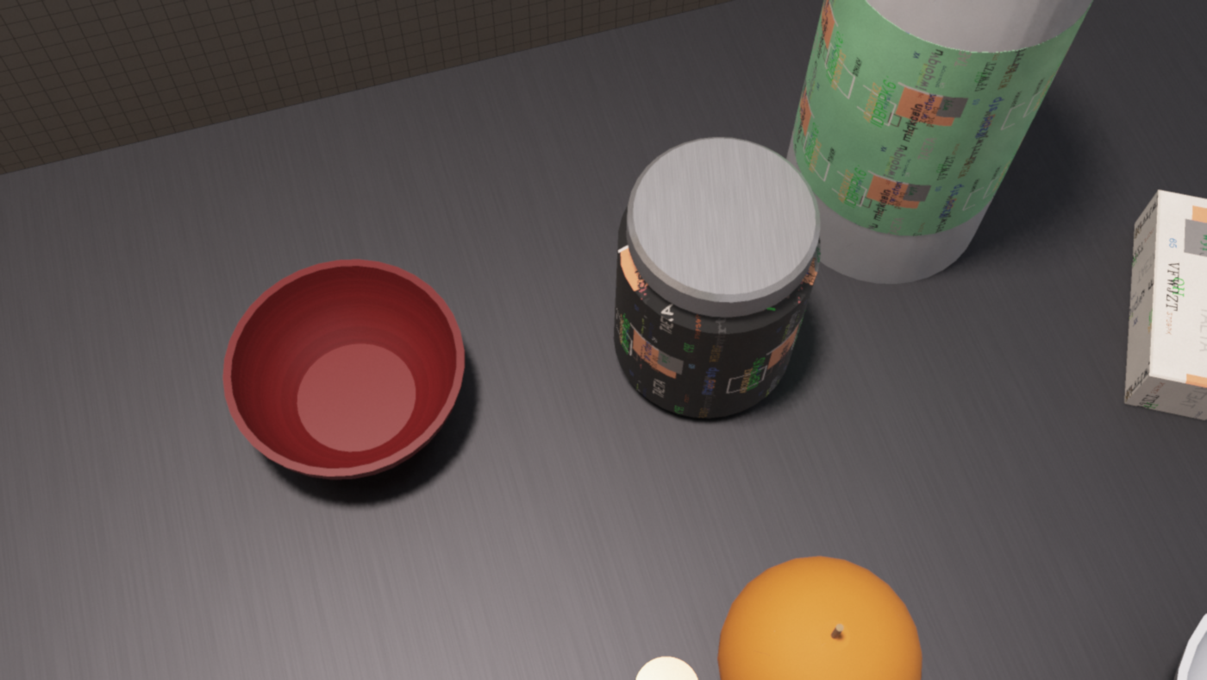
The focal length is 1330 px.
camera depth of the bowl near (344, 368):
54.6 centimeters
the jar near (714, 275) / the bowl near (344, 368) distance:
17.3 centimeters
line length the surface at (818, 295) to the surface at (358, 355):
19.5 centimeters
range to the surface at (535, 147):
60.0 centimeters
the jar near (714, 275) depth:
45.6 centimeters
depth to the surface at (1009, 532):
52.2 centimeters
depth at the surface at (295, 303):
53.6 centimeters
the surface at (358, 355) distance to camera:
54.8 centimeters
